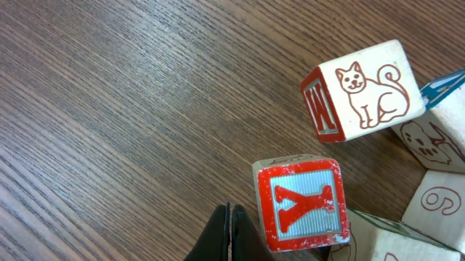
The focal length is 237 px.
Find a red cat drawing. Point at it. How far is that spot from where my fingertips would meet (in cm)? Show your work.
Where the fingertips would meet: pixel (229, 216), depth ≈ 9.5 cm
Red cat drawing: pixel (363, 90), depth ≈ 8.3 cm
Forward = object depth - fingertip depth = 8.3 - 9.5 = -1.2 cm
Right of the fingertips ≈ 4.8 cm
Down from the fingertips ≈ -4.9 cm
Straight-line distance = sqrt(forward^2 + right^2 + down^2) = sqrt((-1.2)^2 + 4.8^2 + (-4.9)^2) = 7.0 cm
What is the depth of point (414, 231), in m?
0.10
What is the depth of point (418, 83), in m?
0.11
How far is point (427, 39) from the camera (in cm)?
11.3
